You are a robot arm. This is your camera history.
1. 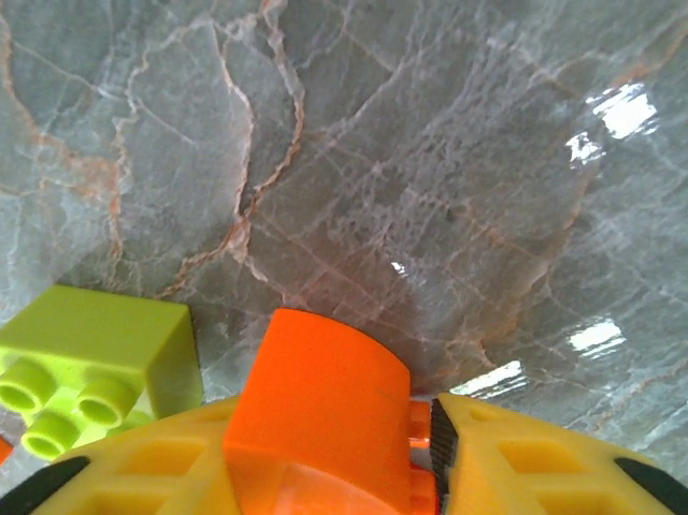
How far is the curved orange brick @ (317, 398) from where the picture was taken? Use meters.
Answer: 0.075
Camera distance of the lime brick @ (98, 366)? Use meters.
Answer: 0.075
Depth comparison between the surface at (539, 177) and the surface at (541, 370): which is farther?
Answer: surface at (541, 370)
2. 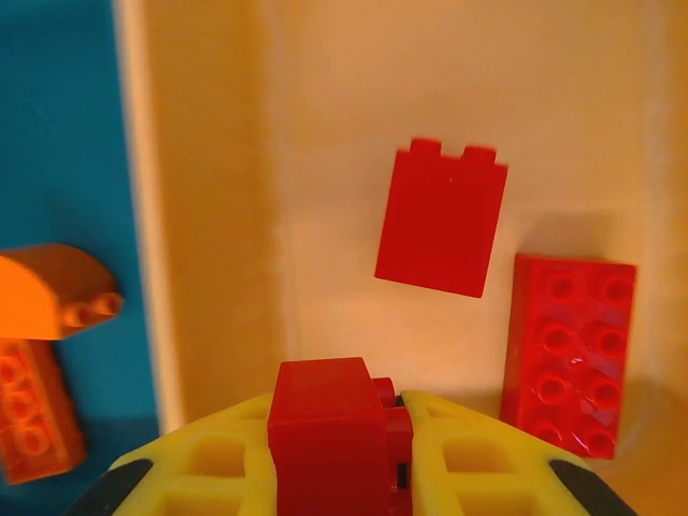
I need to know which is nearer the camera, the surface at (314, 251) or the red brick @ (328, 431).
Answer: red brick @ (328, 431)
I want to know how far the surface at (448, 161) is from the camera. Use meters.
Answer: 0.119
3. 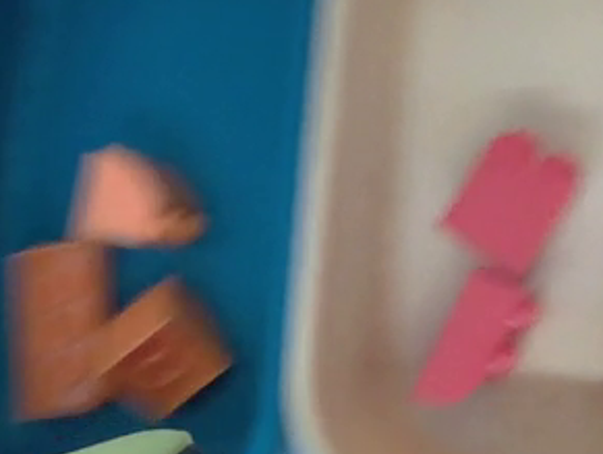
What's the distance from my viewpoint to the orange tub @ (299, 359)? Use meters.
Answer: 0.242
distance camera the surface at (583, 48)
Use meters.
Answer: 0.287
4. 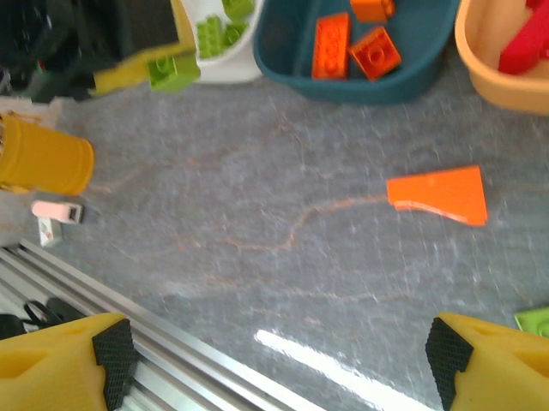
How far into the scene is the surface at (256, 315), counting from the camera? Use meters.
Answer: 0.330
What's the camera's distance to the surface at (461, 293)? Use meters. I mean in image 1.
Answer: 0.079
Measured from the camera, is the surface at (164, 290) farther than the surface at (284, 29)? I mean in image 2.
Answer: No
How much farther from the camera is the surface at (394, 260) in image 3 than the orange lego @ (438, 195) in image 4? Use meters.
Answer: 0.057
